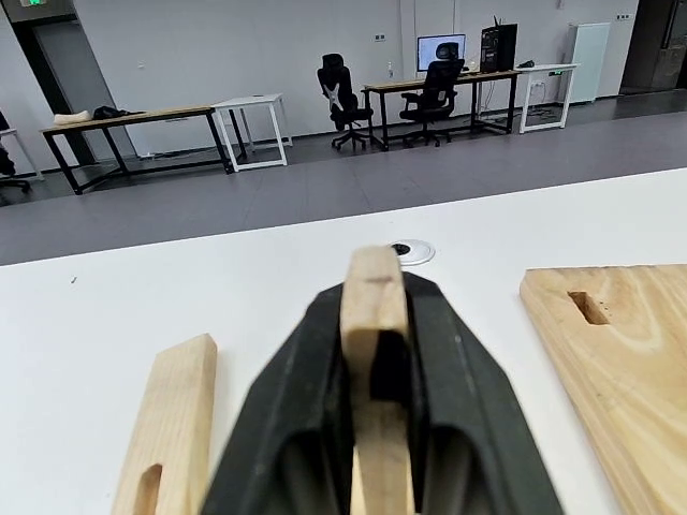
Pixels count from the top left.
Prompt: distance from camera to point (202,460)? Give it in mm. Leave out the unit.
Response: 168

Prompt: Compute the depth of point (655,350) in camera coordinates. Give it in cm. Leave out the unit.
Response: 17.8

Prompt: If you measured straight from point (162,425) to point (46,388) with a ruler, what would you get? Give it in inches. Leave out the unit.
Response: 5.4

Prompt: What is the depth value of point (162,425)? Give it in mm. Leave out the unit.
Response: 177

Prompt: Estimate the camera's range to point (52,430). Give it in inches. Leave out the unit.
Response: 8.1

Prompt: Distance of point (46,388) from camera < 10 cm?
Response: no

